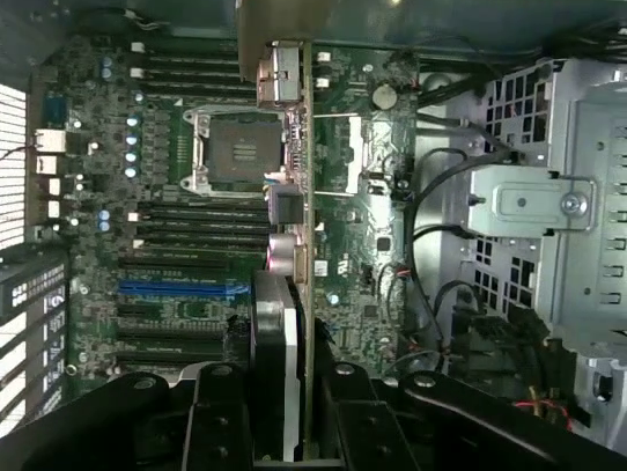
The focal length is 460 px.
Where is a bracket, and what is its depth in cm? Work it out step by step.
Pixel: (515, 201)
Edge pixels: (467, 199), (592, 204)
Span in the image = √((592 - 467)² + (204 - 199)²) = 125 px
Physical span ≈ 8.5 cm
Depth = focal length · physical span / span in the image = 460 · 8.5 / 125 = 31.3 cm
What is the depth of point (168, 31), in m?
0.365
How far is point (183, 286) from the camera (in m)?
0.382
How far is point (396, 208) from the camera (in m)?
0.384
